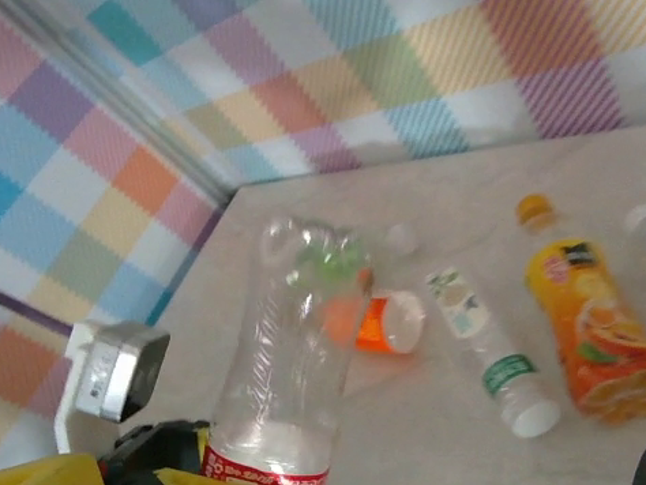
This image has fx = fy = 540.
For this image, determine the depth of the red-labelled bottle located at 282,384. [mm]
I'd say 251 millimetres.
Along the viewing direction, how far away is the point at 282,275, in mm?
Looks like 252 millimetres.
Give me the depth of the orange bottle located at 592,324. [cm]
Maybe 34.2 centimetres.
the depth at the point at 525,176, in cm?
Roughly 55.4 centimetres.
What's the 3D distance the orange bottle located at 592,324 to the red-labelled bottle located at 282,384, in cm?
approx 21.9 centimetres
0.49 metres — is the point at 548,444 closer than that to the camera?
yes
